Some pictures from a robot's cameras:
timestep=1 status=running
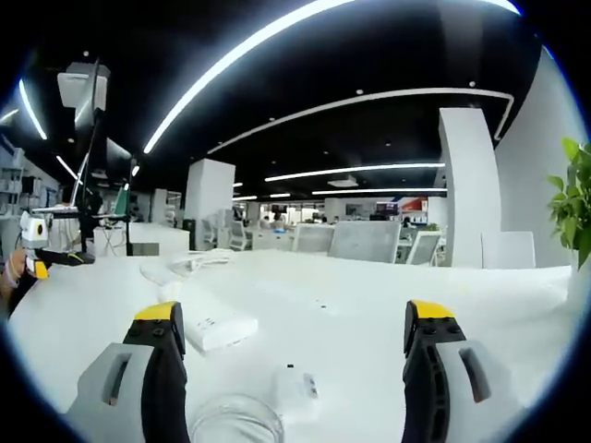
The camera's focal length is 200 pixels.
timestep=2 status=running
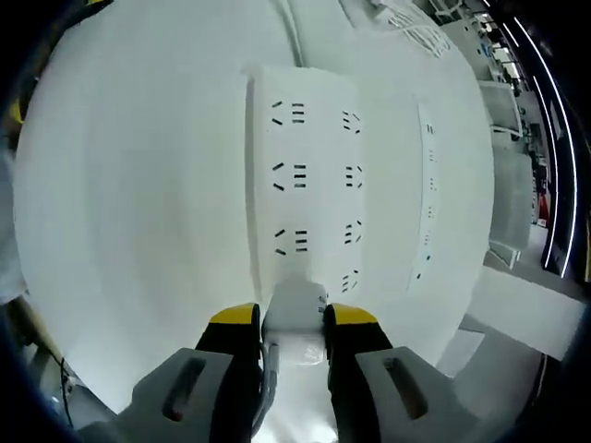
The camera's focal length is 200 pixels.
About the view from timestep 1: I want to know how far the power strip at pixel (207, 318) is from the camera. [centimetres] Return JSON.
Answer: {"estimate_cm": 21.5}
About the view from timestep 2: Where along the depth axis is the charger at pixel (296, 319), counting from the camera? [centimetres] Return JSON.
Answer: {"estimate_cm": 9.1}
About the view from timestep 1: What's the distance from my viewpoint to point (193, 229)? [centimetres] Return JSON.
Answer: {"estimate_cm": 437.9}
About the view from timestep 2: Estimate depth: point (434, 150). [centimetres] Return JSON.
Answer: {"estimate_cm": 22.5}
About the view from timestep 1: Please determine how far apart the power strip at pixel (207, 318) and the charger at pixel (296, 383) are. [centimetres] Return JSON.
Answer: {"estimate_cm": 15.3}
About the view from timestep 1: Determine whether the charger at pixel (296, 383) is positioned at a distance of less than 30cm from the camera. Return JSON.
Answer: {"estimate": true}
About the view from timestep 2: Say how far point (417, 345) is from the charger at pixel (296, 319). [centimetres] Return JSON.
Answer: {"estimate_cm": 46.2}
